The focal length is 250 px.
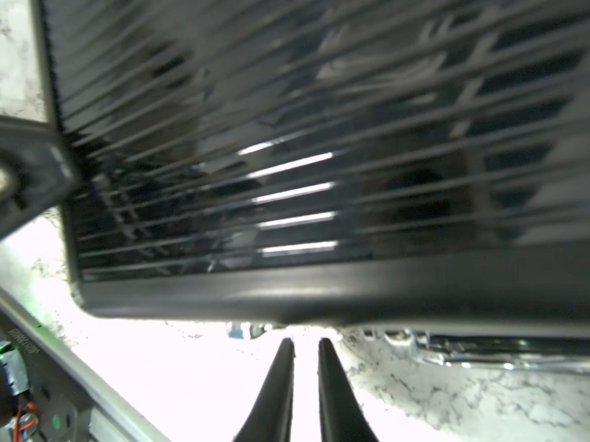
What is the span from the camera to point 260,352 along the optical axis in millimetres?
131

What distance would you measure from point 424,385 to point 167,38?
147 millimetres

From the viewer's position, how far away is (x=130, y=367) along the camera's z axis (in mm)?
180

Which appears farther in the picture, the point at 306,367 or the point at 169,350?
the point at 169,350

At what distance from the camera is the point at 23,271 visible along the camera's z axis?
0.24 metres

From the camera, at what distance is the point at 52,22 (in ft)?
0.28

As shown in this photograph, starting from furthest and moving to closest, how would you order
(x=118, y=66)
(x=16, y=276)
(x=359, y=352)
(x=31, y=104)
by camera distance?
(x=16, y=276) > (x=31, y=104) > (x=359, y=352) > (x=118, y=66)

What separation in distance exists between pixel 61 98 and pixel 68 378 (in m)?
0.22

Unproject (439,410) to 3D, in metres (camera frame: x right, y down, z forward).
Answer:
(0.057, 0.069, 0.095)

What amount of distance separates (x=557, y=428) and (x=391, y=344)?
0.183 feet

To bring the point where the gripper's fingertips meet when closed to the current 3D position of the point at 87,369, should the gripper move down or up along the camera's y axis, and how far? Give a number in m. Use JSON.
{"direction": "down", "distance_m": 0.057}

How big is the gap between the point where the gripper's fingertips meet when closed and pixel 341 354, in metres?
0.02

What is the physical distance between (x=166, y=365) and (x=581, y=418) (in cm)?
19.8

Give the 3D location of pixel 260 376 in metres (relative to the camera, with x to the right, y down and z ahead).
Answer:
(-0.018, 0.076, 0.133)

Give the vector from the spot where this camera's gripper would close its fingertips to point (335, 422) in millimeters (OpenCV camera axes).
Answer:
(4, -4, -36)

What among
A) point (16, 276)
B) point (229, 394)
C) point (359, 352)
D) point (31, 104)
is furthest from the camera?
point (16, 276)

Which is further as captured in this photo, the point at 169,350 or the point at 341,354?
the point at 169,350

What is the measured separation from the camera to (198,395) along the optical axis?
15.4cm

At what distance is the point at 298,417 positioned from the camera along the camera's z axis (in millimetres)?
124

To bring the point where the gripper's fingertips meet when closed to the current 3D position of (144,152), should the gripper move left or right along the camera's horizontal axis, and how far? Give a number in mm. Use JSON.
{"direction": "left", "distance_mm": 50}

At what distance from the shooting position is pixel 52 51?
0.281 feet

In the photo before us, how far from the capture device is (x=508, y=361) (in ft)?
0.27

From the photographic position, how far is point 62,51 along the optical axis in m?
0.08

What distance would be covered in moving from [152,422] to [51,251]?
15.1 centimetres

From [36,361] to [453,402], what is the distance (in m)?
0.30

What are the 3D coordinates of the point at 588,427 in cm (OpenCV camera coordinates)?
(9.6, 6.3, 7.6)

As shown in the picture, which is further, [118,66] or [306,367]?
[306,367]
